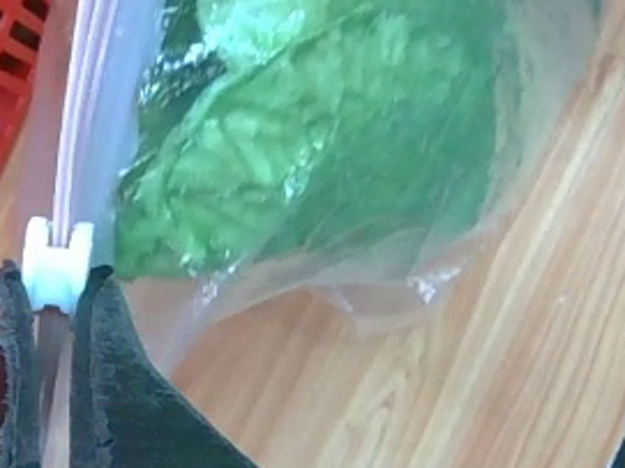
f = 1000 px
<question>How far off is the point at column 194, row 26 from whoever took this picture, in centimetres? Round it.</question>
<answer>15</answer>
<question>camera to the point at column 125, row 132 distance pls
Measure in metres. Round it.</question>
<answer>0.14</answer>
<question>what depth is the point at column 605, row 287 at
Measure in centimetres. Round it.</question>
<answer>42</answer>
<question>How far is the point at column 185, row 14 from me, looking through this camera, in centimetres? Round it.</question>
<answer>15</answer>
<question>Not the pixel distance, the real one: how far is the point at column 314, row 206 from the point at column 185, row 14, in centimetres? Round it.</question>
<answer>4</answer>
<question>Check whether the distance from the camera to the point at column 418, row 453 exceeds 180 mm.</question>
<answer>yes</answer>
